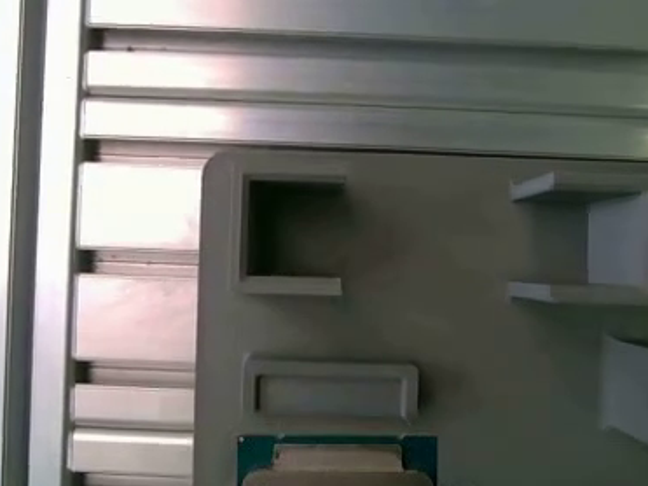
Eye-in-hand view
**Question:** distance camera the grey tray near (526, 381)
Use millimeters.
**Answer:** ~244 millimeters

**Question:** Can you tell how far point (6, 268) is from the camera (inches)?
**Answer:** ~9.6 inches

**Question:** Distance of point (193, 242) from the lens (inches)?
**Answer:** ~9.7 inches

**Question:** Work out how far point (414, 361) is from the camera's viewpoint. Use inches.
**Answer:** ~9.5 inches

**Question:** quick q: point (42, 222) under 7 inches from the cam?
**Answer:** Nope

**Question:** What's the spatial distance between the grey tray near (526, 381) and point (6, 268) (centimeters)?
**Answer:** ~18.8 centimeters

